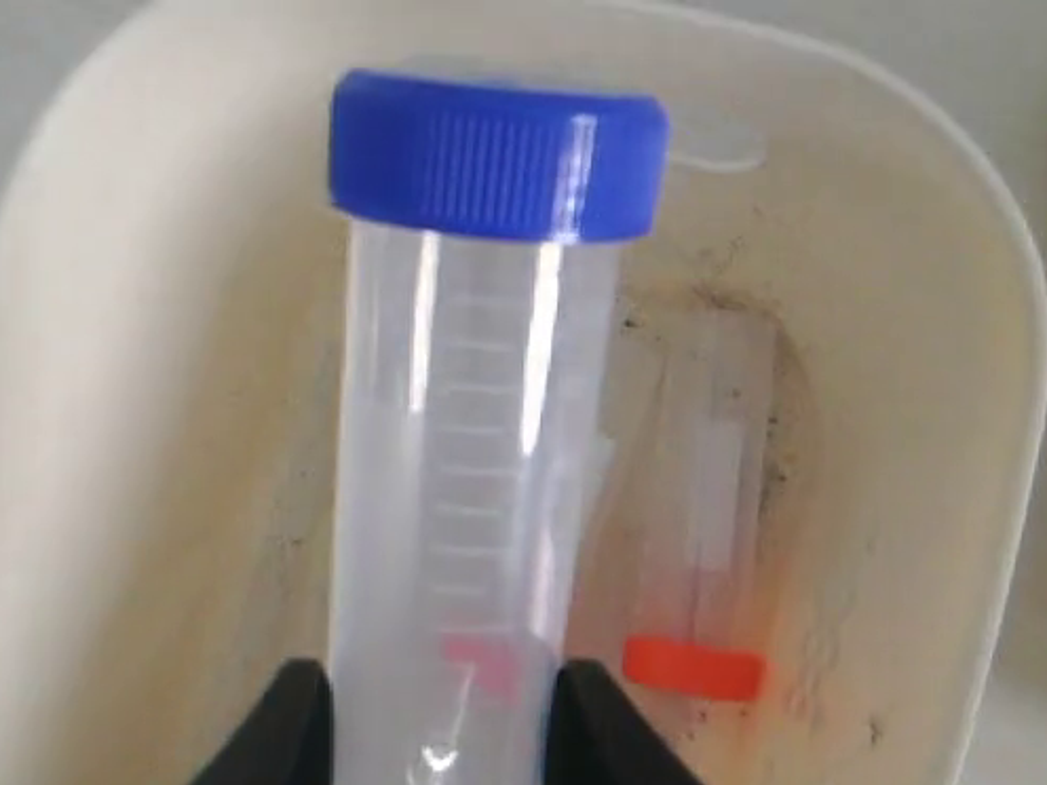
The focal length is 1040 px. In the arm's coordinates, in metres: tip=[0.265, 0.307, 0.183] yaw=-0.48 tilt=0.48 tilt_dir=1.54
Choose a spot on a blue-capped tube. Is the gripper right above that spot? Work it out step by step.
Blue-capped tube: pixel (473, 467)
Spot straight below the gripper: (441, 738)
Offset right in the image ~ 0.005 m
Offset up in the image ~ 0.031 m
Image right, in the arm's axes = (cos(yaw), sin(yaw)) = (cos(-0.48), sin(-0.48)) = (0.887, -0.462)
Image up, in the arm's axes = (-sin(yaw), cos(yaw)) = (0.462, 0.887)
Move = offset right * image right + offset up * image up = 0.005 * (0.887, -0.462) + 0.031 * (0.462, 0.887) = (0.019, 0.025) m
Goal = tip + move = (0.265, 0.307) + (0.019, 0.025) = (0.284, 0.332) m
Distance to move = sqrt(0.019**2 + 0.025**2) = 0.031 m
Lined up (within 0.02 m)? 0.031 >= 0.02, so no
